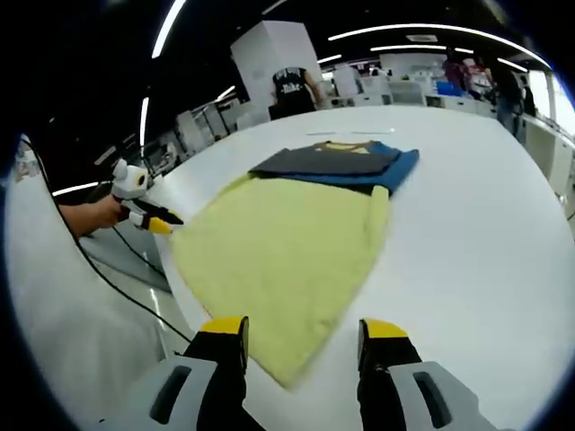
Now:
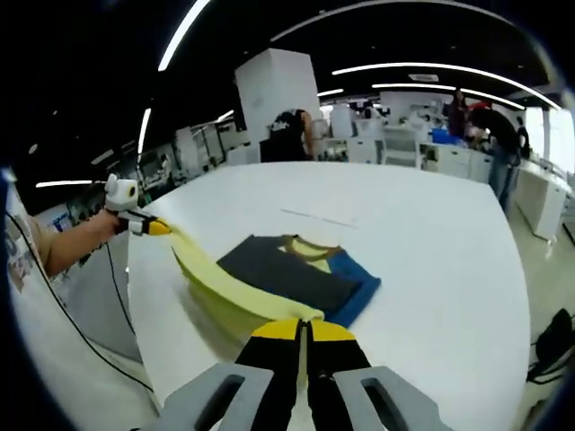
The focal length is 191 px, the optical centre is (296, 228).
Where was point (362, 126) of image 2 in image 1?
[367, 83]
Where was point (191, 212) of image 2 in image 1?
[212, 162]
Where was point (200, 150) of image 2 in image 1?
[204, 130]
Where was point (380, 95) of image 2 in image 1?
[380, 58]
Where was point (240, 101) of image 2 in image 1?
[240, 75]
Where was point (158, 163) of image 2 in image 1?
[163, 151]
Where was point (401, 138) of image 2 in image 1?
[406, 91]
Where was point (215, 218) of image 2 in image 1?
[239, 156]
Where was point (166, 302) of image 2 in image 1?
[198, 216]
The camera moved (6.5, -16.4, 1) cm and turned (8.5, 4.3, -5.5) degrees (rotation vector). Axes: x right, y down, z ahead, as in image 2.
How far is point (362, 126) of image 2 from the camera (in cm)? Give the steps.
Same point in image 1: (367, 83)
Lens distortion: too large to triangulate
Depth ≈ 207.1 cm
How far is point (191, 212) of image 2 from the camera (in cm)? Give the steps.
Same point in image 1: (212, 162)
Lens distortion: too large to triangulate
Depth ≈ 83.9 cm
